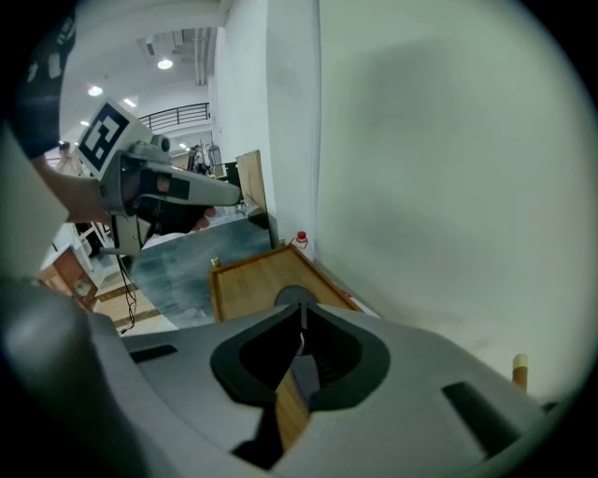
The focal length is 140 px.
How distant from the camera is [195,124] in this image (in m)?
4.30

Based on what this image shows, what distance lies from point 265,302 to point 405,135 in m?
0.51

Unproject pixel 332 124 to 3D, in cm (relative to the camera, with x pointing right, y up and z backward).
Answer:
(9.5, 33.4, -36.4)

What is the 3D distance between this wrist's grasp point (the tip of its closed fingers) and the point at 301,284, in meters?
0.28

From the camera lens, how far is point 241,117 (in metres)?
0.59

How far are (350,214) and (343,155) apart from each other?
180mm

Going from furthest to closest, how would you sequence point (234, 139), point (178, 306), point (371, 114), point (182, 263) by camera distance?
point (234, 139) > point (178, 306) > point (182, 263) > point (371, 114)

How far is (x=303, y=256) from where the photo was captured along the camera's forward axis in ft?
1.51

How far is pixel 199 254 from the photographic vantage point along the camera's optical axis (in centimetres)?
38.1

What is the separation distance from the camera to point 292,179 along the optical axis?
18.17 inches

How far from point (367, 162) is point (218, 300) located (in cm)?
52.7

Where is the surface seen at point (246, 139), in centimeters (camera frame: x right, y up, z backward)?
(-27.0, 46.1, -59.1)

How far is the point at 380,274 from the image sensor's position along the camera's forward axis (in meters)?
0.39

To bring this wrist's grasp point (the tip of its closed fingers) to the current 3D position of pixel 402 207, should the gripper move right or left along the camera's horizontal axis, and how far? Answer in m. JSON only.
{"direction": "right", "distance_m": 0.249}

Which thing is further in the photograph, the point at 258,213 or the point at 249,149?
the point at 249,149

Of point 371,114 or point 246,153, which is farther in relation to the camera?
point 246,153

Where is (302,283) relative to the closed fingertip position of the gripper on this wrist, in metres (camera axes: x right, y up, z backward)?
(0.010, -0.086, -0.269)

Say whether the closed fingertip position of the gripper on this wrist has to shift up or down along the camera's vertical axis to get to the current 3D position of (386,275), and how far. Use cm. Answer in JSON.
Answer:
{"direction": "down", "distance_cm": 7.7}

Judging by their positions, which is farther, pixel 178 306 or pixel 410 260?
pixel 178 306

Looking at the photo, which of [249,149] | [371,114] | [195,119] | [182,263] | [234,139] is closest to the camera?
[371,114]

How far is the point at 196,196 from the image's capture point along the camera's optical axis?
0.410ft

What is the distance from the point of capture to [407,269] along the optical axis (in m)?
0.32

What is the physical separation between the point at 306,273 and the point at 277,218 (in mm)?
215

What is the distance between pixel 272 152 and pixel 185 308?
25.44 inches

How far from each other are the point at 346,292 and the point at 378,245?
0.922 ft

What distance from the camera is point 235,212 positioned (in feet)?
1.53

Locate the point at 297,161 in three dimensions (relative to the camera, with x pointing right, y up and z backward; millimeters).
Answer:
(-12, 242, -440)
